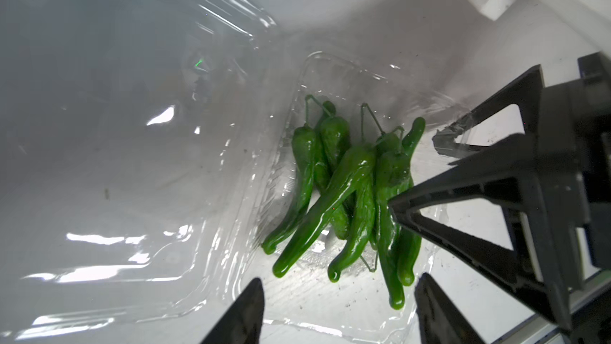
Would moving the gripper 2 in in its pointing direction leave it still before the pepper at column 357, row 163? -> Yes.
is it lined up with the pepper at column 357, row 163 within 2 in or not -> Yes.
